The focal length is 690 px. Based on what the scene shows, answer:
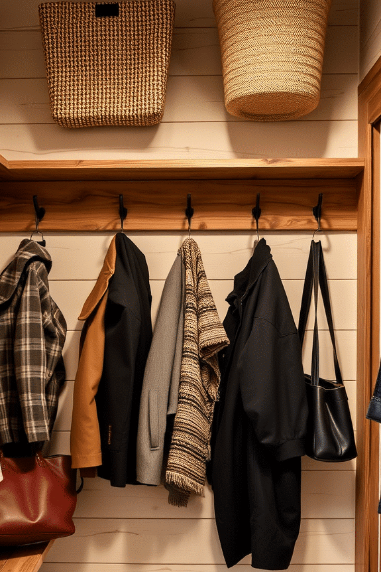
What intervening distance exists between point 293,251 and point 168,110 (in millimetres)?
716

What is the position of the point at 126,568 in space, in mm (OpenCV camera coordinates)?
(-251, 1105, 2580)

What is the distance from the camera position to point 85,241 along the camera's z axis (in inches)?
105

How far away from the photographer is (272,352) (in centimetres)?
236

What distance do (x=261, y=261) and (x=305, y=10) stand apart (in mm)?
813

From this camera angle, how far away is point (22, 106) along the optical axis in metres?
2.72

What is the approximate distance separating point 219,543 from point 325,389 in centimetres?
76

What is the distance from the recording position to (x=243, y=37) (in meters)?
2.36

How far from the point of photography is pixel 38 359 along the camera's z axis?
89.0 inches

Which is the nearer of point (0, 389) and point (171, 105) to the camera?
point (0, 389)

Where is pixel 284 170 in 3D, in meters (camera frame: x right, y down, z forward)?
(0.33, -0.40, 2.53)

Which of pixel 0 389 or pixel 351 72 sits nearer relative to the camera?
pixel 0 389

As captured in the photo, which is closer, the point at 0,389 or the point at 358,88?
the point at 0,389

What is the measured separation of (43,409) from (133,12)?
4.63 ft

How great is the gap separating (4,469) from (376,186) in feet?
5.32

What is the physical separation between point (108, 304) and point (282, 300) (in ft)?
2.01

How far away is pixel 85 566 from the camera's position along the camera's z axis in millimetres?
2574

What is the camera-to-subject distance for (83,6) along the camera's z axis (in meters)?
2.53

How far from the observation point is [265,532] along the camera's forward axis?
7.57 feet

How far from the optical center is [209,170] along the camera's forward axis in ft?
8.19

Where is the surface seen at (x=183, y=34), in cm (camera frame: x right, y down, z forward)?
(-3, -93, 271)
